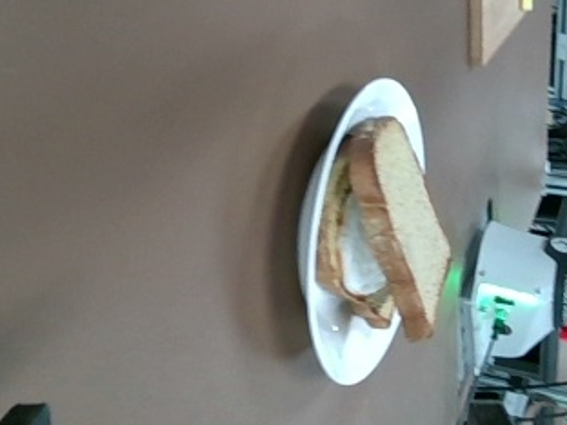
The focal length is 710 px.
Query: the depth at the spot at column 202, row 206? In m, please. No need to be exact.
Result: 0.37 meters
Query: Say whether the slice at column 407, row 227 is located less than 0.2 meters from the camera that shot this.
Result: No
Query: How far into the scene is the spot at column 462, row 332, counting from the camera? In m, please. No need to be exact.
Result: 1.00 meters
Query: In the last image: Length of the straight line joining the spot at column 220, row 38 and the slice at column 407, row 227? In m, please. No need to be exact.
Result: 0.20 meters
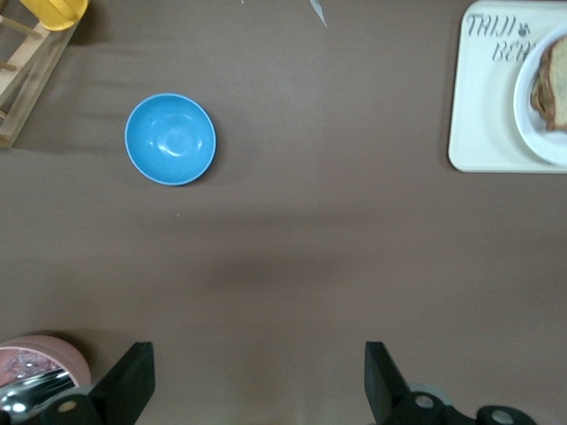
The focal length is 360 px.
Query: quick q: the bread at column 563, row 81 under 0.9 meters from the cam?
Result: Yes
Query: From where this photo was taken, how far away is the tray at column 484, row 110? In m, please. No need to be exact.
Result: 0.59 meters
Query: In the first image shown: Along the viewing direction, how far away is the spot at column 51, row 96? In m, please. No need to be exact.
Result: 0.27 meters
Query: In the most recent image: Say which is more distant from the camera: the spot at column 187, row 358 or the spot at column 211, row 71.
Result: The spot at column 187, row 358
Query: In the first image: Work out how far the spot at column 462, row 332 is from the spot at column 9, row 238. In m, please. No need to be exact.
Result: 0.83 meters
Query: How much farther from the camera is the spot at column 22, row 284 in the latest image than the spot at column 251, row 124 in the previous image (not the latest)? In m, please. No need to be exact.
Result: 0.22 meters
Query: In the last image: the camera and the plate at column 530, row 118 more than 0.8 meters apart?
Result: No
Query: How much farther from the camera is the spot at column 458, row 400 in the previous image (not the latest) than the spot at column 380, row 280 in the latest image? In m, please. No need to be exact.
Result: 0.38 meters
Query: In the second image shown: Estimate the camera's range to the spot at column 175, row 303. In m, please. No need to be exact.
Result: 0.64 meters
